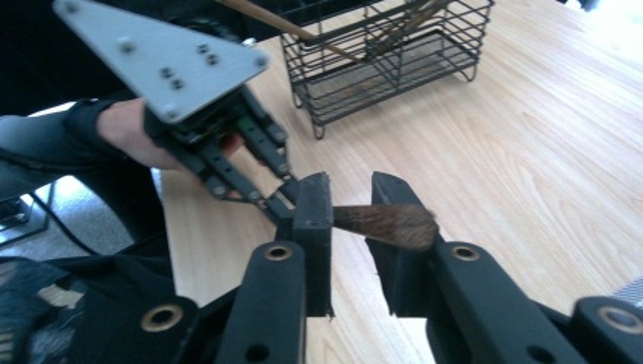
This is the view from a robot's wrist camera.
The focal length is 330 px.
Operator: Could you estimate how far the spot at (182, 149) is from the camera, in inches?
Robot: I'd estimate 8.5 in.
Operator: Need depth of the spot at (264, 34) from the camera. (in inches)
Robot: I'd estimate 50.4 in.
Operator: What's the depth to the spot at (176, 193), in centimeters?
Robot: I'd say 34.8 cm.
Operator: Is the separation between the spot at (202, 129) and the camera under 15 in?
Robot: Yep.
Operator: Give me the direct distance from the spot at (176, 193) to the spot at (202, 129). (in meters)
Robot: Straight line: 0.154 m.
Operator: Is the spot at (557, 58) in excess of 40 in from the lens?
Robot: Nope.
